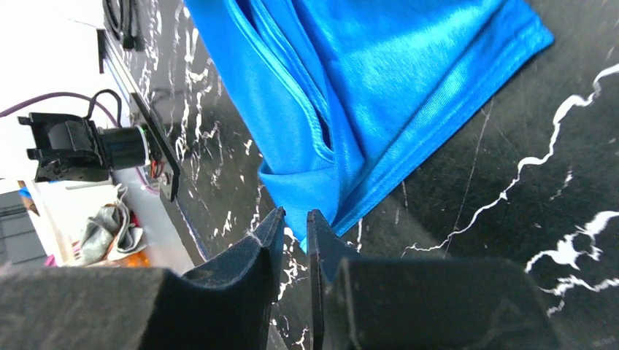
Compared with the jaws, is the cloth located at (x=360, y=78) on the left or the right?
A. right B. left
A
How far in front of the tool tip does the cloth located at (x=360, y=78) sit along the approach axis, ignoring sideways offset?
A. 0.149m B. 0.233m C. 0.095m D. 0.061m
D
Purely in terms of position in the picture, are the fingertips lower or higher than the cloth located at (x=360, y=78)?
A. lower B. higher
A
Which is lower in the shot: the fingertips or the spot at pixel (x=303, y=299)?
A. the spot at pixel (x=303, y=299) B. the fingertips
A
